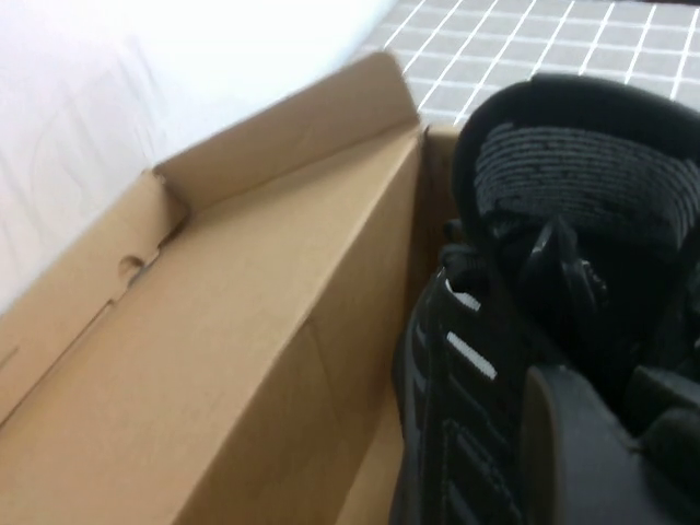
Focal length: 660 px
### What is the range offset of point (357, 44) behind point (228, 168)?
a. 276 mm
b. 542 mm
a

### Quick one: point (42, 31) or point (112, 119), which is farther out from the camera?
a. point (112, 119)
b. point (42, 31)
a

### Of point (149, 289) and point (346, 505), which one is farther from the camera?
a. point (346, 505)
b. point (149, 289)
b

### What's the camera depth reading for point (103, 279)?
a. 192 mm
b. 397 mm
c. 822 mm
b

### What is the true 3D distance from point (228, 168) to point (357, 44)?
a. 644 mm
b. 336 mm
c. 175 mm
b

